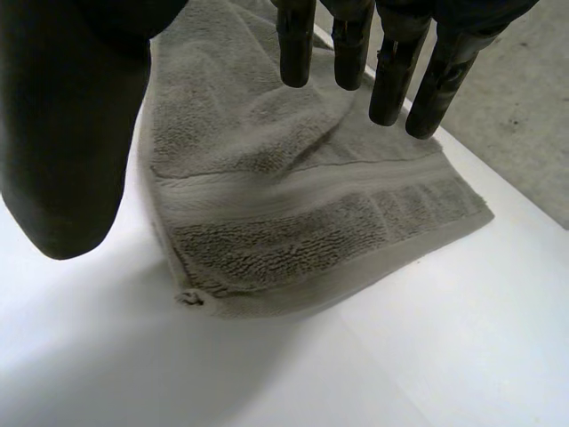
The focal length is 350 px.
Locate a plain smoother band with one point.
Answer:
(293, 191)

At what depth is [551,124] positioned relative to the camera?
538 mm

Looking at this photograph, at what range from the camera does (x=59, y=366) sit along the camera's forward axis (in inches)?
4.80

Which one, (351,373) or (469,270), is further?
(469,270)

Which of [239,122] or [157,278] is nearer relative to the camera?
[157,278]

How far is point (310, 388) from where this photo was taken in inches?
6.23

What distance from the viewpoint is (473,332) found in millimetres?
243

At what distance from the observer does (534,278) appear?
356 mm

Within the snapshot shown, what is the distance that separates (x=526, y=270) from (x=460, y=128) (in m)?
0.34

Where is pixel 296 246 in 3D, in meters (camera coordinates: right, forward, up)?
(0.009, 0.209, -0.022)

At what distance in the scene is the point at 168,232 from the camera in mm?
169

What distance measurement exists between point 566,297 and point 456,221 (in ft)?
0.50

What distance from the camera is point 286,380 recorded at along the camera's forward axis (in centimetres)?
15.6

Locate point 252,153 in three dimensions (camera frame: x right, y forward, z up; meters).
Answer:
(-0.019, 0.236, 0.038)

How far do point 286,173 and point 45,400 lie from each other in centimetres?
18.4

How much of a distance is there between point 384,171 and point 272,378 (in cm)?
24.2

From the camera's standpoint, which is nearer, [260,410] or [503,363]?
[260,410]

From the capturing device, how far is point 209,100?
26.2 centimetres
